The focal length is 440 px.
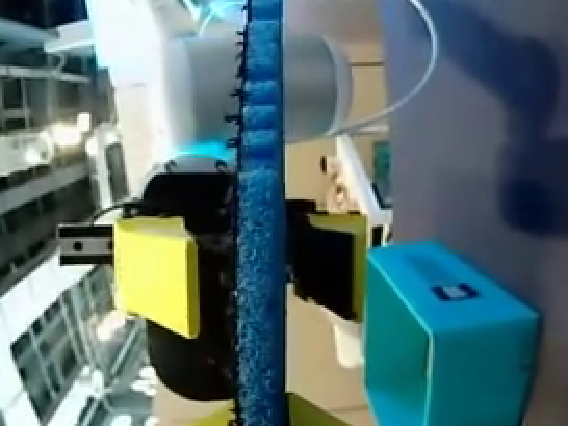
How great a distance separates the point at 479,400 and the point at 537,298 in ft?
0.45

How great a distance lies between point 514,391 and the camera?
0.45 metres

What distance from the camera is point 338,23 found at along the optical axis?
216.1cm

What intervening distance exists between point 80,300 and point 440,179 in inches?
260.03

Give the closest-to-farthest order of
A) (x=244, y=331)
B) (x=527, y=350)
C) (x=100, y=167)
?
(x=244, y=331) < (x=527, y=350) < (x=100, y=167)

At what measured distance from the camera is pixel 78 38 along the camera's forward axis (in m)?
5.39

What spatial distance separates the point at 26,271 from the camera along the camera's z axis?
15.986 feet

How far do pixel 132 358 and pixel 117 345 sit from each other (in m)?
0.34

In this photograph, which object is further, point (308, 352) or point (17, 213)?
point (17, 213)

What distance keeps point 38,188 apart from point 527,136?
6.26 m

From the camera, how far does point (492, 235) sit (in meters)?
0.56

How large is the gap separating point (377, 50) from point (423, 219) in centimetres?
166.9

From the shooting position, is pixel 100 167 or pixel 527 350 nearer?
pixel 527 350

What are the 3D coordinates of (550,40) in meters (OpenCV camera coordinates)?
(0.274, -0.179, 0.367)

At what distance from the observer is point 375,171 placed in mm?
2030

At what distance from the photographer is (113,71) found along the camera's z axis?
7.386ft

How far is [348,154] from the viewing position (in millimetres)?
1984

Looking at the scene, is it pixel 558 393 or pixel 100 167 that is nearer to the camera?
pixel 558 393

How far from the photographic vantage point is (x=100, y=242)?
0.559ft

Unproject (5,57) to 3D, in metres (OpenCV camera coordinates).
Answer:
(-3.827, -2.196, 4.923)

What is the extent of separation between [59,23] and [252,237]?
7.18 meters

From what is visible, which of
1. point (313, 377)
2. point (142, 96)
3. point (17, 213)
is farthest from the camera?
point (17, 213)

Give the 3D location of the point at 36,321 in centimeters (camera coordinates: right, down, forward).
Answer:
(-334.7, 144.7, 515.6)
